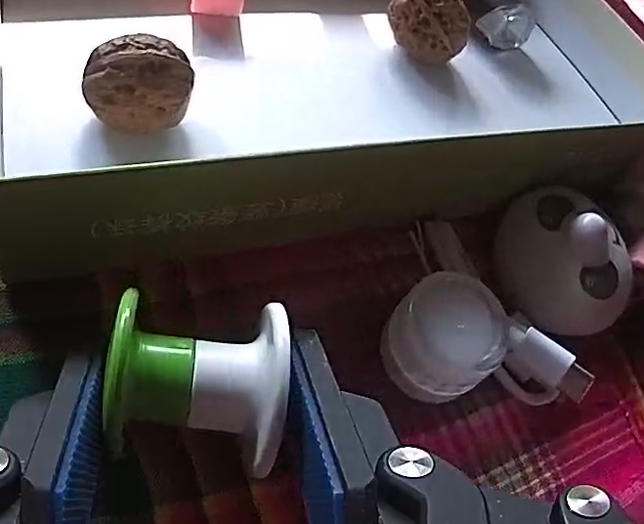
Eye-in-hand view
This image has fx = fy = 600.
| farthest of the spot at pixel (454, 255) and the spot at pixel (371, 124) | The spot at pixel (371, 124). |
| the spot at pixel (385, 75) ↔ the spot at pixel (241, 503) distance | 5.9in. |
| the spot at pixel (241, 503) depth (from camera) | 4.6in. |
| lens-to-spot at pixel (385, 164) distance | 5.3in. |
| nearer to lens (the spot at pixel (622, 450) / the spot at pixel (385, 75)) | The spot at pixel (622, 450). |
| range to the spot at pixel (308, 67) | 7.7in. |
